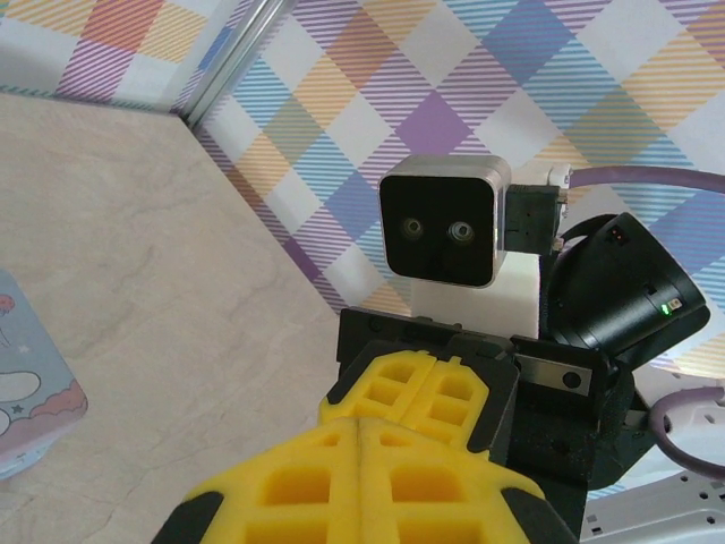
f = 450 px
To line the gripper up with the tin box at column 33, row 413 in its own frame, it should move 19.8 cm to the left and 12.3 cm down.
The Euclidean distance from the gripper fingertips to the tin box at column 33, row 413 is 27.1 cm.
